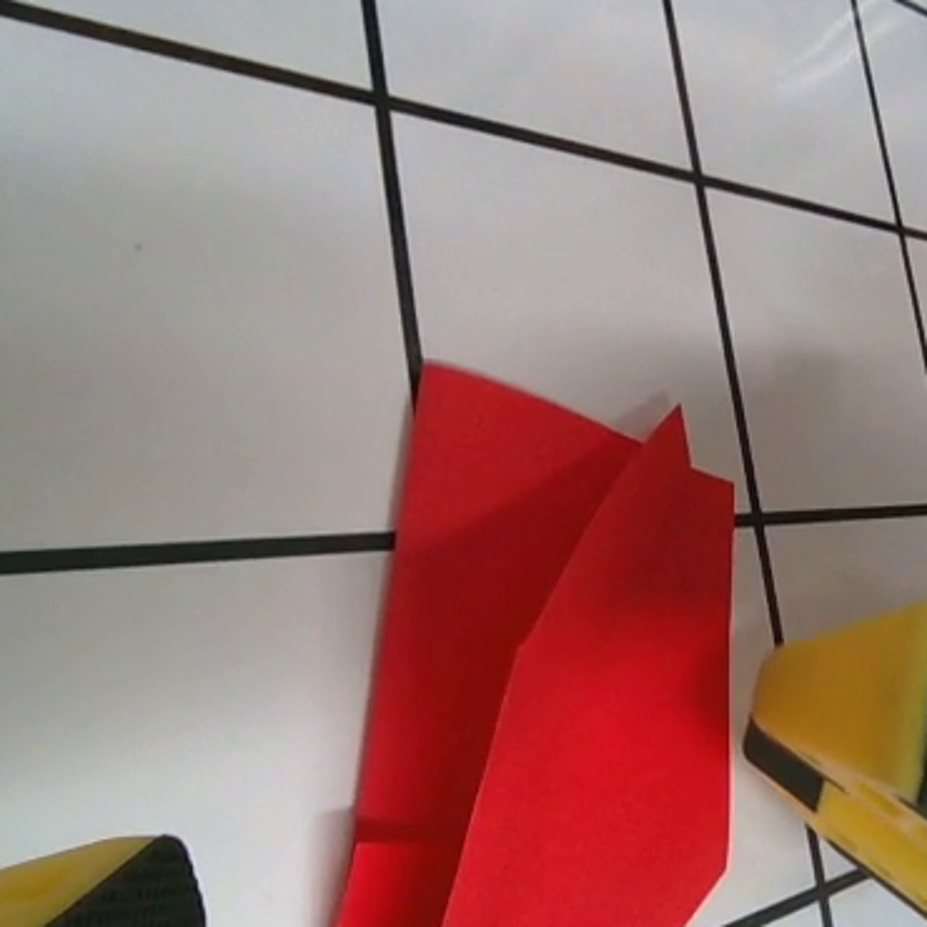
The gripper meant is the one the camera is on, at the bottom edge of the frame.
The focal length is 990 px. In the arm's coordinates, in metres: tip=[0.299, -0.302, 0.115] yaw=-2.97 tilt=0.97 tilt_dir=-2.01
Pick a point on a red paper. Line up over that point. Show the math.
Red paper: at (544, 795)
Spot straight below the gripper: (231, 848)
Gap right in the image ≈ 0.066 m
Gap up in the image ≈ 0.010 m
Image right, in the arm's axes = (cos(yaw), sin(yaw)) = (cos(-2.97), sin(-2.97)) = (-0.985, -0.171)
Image up, in the arm's axes = (-sin(yaw), cos(yaw)) = (0.171, -0.985)
Move = gap right × image right + gap up × image up = 0.066 × (-0.985, -0.171) + 0.010 × (0.171, -0.985) = (-0.063, -0.021) m
Target = tip + move = (0.299, -0.302) + (-0.063, -0.021) = (0.236, -0.323) m
Distance to move = √((-0.063)² + (-0.021)²) = 0.066 m
Already lined up (within 0.02 m)? 0.066 ≥ 0.02, so no
